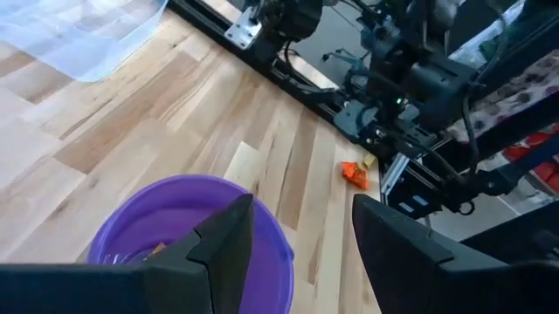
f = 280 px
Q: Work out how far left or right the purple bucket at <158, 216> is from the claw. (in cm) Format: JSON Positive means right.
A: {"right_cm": -12.2}
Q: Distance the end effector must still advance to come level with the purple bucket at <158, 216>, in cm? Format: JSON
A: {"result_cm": 12.7}
